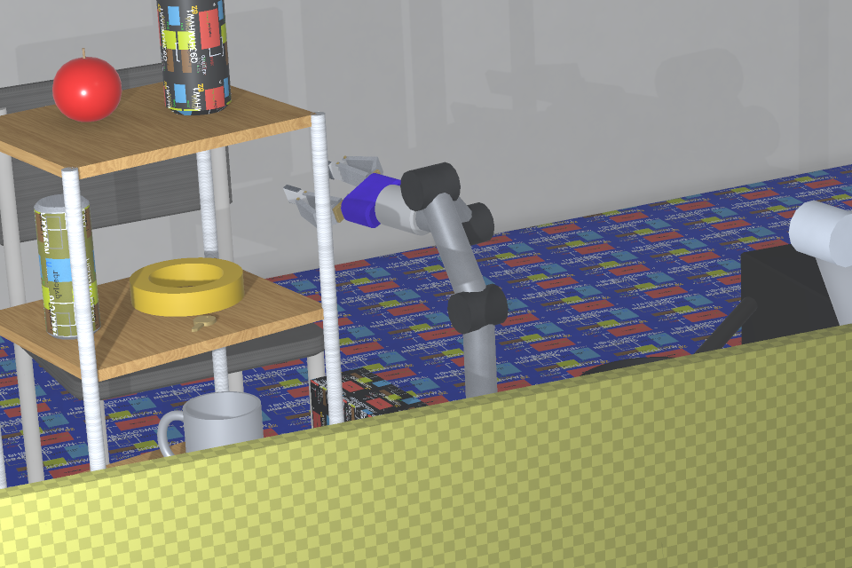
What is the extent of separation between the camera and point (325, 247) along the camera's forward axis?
8.270 ft

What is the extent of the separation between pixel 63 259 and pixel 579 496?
59.1 centimetres

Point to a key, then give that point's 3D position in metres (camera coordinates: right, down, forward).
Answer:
(202, 322), at (-0.218, 0.038, 2.510)

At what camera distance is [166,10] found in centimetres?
247.0

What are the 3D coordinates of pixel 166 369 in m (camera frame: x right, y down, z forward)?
(-0.411, 0.136, 4.070)

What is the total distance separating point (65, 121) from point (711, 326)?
3.151m

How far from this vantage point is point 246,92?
257.7 cm

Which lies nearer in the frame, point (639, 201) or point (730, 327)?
point (730, 327)

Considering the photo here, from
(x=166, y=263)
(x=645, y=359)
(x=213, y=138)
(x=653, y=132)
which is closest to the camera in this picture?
(x=213, y=138)

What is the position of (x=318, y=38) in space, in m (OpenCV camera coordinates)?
(-0.245, -0.558, 5.843)

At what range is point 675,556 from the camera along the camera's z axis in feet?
7.334

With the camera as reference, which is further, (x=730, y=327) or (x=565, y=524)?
(x=730, y=327)

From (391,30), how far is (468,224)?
2.660 m

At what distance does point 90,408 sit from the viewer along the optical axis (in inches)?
94.68

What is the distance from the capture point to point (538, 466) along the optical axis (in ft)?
7.073

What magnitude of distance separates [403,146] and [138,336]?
3551mm

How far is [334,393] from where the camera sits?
8.431 feet

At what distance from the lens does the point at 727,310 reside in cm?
558.7
